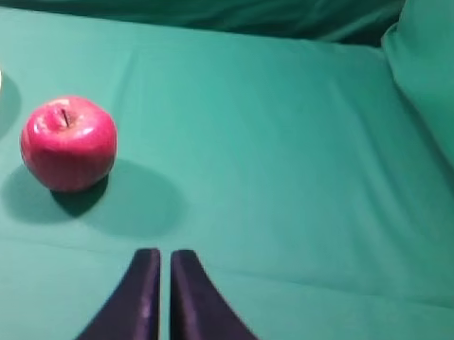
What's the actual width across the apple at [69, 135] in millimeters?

76

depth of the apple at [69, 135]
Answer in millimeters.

362

